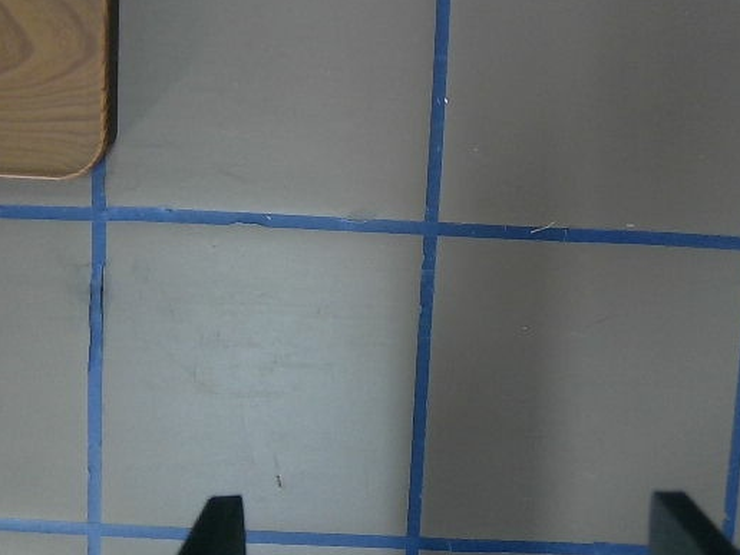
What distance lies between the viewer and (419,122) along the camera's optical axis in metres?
0.475

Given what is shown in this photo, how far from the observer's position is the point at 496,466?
499 millimetres

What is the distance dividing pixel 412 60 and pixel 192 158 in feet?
0.565

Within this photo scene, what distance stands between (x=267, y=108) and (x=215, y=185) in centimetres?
6.7

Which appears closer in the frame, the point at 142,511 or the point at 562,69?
the point at 562,69

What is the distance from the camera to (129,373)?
1.635ft

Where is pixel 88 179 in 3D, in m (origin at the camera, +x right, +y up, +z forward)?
(-0.203, 0.070, 0.484)

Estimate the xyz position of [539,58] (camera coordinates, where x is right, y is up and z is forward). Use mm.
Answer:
(122, 157, 468)

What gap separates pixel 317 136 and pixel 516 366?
22.3 centimetres

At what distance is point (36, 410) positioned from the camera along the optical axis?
503 millimetres

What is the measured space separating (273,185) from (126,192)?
10.6 cm

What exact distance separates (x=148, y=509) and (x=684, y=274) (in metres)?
0.437

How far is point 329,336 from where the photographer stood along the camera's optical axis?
49.2 centimetres

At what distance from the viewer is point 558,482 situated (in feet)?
1.637

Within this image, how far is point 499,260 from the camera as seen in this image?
48.3cm

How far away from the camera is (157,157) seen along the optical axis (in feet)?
1.579

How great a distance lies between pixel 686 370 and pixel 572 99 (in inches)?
8.58

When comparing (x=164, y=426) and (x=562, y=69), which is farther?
(x=164, y=426)

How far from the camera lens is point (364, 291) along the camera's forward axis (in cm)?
48.8

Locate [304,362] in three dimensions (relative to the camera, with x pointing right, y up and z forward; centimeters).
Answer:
(-4.8, -6.3, 49.4)
